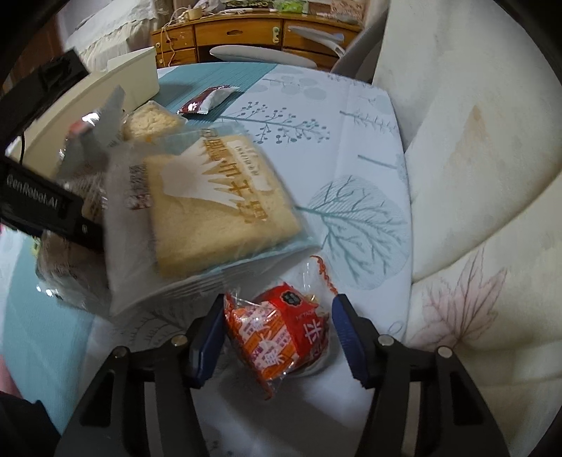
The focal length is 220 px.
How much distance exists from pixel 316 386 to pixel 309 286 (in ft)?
0.219

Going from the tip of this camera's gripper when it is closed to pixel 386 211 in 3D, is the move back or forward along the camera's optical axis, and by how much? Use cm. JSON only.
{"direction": "forward", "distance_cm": 3.9}

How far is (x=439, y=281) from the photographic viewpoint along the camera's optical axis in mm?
105

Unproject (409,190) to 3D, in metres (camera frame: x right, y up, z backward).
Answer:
(0.126, 0.050, -0.181)

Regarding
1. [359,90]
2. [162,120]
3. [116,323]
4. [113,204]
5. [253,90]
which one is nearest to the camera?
[113,204]

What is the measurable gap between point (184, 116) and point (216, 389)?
282 millimetres

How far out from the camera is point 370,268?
0.146 metres

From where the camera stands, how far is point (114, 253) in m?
0.086

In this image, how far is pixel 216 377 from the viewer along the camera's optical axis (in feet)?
0.362

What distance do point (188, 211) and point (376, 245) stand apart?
13.4 centimetres

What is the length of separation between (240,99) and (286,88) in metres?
0.072

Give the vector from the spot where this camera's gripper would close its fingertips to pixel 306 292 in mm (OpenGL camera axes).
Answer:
(15, 3, -8)

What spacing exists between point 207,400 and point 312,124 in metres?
0.269

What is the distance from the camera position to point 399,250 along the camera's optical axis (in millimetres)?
153

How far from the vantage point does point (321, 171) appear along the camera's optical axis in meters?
0.182

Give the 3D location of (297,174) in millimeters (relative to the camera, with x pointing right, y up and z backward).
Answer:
(13, 58, -179)

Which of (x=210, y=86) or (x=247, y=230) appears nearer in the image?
(x=247, y=230)

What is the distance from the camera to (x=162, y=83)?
27.4 cm

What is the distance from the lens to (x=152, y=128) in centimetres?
16.4

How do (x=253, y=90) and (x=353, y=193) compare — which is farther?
(x=253, y=90)

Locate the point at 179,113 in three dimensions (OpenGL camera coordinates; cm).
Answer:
(-12.7, 16.0, -21.0)

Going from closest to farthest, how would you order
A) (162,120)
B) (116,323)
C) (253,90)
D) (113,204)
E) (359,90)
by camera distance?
(113,204)
(116,323)
(162,120)
(253,90)
(359,90)

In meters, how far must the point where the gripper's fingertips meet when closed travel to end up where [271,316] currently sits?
0.032

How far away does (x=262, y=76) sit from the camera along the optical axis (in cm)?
27.2

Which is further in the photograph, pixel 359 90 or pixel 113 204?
pixel 359 90

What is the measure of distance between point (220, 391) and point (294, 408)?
1.86 inches

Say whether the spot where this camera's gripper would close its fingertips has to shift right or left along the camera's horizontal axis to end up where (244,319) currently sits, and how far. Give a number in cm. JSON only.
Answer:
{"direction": "left", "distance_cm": 1.9}
